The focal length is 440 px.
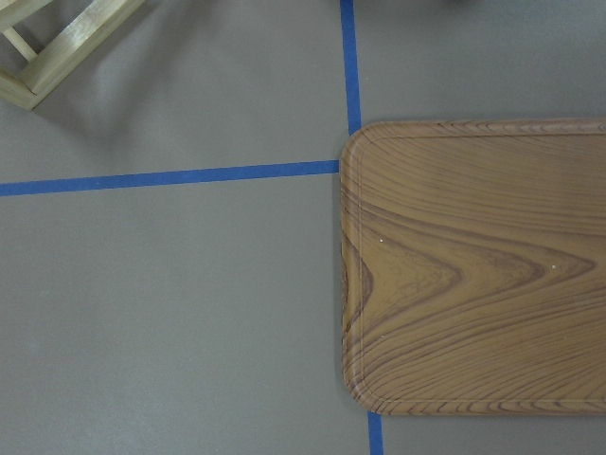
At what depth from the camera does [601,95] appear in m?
0.330

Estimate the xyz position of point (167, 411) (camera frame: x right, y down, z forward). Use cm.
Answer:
(-10.4, 13.9, 33.7)

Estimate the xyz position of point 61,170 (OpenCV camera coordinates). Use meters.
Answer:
(-0.190, -0.047, 0.345)

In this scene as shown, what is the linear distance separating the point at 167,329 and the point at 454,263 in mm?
222

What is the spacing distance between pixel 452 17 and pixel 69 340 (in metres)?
0.386

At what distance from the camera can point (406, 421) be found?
1.076ft

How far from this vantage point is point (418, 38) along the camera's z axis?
337 mm

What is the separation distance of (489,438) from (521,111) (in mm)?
245

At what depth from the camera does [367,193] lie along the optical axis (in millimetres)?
327

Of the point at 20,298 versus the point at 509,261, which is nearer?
the point at 509,261

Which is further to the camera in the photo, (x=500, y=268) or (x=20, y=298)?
(x=20, y=298)

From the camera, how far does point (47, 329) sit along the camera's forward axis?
1.125 feet

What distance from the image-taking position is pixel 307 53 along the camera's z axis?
34.0 cm

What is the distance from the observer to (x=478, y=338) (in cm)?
32.1

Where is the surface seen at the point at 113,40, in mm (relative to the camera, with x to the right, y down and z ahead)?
(-150, -149, 346)

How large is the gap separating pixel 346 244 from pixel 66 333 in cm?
22.7

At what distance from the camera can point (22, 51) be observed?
33.3 centimetres

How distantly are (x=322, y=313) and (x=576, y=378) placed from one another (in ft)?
0.622

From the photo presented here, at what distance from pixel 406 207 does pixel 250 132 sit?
13.2 centimetres

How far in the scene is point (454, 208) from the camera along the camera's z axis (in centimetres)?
32.2
